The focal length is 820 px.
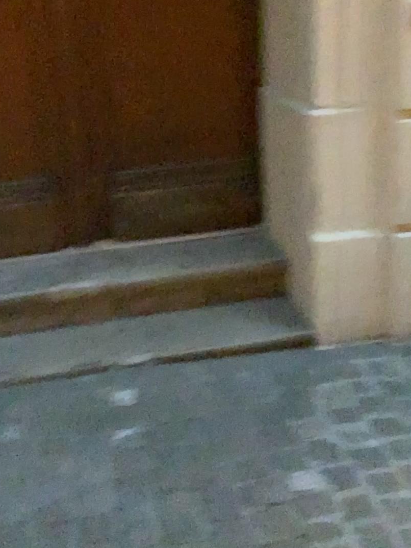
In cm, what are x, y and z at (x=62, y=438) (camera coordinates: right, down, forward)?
(-39, 44, 227)

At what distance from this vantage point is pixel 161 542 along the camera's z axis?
6.29 ft

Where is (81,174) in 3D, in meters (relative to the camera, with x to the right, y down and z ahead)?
(-0.45, -0.36, 2.93)

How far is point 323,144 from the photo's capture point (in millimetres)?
2502

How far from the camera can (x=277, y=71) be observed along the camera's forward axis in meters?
2.71

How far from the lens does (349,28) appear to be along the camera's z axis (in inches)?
94.3

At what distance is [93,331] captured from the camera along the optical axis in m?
2.76

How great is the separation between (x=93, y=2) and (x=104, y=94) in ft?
1.05

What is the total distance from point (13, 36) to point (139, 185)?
0.69 m

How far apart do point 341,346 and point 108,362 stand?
2.51ft

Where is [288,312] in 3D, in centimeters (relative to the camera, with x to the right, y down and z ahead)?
(29, 13, 286)

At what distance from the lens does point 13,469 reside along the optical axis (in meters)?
2.15

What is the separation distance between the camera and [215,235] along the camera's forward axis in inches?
121

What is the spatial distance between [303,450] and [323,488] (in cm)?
16

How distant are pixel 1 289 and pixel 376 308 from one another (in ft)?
4.13

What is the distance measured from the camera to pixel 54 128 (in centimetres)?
285

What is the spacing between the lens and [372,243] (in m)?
2.65
